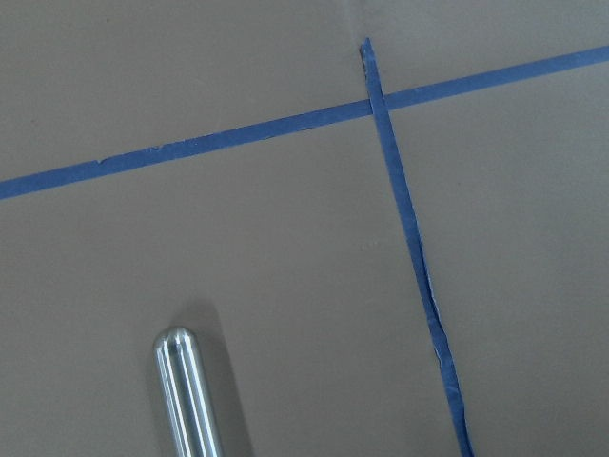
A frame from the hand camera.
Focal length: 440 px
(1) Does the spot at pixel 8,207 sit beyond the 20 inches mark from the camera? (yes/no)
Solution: No
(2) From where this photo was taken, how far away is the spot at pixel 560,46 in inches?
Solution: 11.4 inches
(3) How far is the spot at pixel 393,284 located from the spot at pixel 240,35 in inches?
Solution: 6.9 inches
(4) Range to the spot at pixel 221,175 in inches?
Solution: 10.2 inches
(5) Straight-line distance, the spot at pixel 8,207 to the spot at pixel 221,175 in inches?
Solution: 4.6 inches
